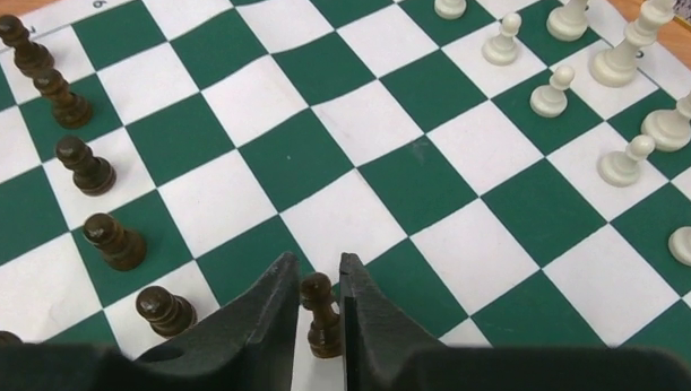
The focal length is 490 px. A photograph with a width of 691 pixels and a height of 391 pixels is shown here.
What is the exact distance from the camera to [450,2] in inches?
9.70

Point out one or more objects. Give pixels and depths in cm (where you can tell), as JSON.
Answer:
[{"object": "dark pawn", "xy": [320, 314]}, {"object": "board", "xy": [406, 150], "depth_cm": 21.3}]

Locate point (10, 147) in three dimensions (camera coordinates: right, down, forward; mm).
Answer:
(-147, -21, 211)

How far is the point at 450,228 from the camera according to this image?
7.72 inches

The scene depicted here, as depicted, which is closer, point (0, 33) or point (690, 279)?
point (690, 279)

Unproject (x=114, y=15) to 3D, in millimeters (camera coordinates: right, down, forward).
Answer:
(-118, -93, 249)

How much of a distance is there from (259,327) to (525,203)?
0.475 ft

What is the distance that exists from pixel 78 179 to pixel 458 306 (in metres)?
0.16

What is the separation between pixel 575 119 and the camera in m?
0.22

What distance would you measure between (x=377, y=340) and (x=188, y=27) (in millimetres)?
213

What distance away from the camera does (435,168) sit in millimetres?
209

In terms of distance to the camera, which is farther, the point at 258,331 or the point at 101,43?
the point at 101,43

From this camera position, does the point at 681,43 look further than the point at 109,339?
Yes

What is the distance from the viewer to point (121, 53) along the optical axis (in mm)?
236

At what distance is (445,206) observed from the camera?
20.1cm

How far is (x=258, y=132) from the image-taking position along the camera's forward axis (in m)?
0.22

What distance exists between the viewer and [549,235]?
0.20 m

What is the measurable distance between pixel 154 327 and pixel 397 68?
0.16 meters
